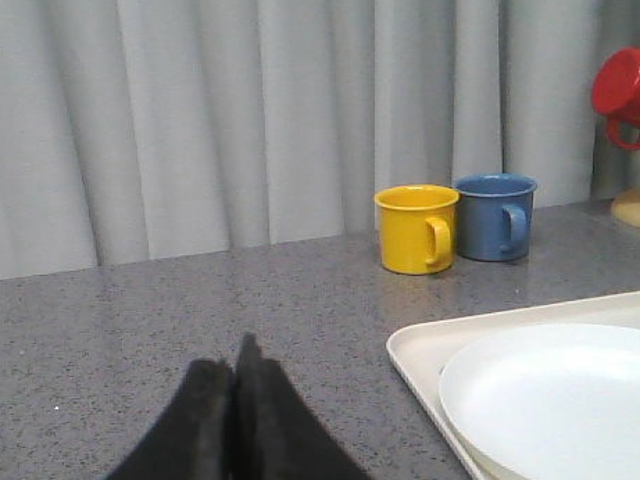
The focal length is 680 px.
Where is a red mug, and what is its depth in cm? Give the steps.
Pixel: (635, 90)
Opposite edges: (635, 49), (635, 149)
Size in the image = 149 - 49 = 100 px
Physical size ≈ 10.1 cm
Depth = focal length × physical size / size in the image = 680 × 10.1 / 100 = 68.7 cm
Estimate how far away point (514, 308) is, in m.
0.566
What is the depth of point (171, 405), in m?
0.102
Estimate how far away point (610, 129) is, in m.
0.713
